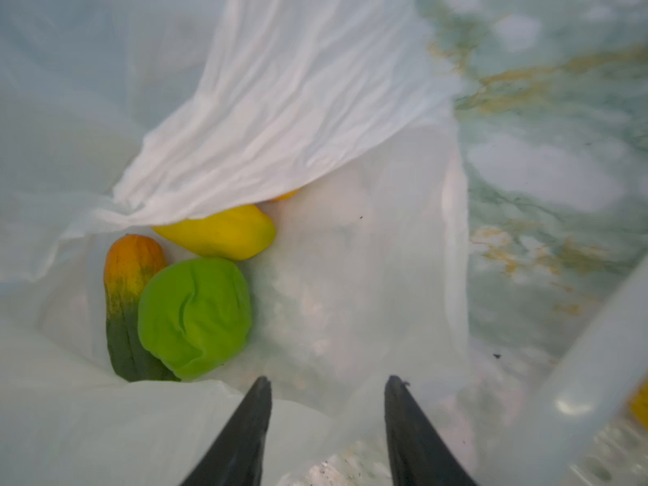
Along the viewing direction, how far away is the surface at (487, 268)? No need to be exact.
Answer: About 17 centimeters.
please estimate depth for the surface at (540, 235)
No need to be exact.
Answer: About 17 centimeters.
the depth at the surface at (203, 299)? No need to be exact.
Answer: About 17 centimeters.
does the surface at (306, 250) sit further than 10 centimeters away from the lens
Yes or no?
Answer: Yes.
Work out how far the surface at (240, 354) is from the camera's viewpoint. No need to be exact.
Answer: About 22 centimeters.
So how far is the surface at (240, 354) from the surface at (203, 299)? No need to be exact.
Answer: About 7 centimeters.
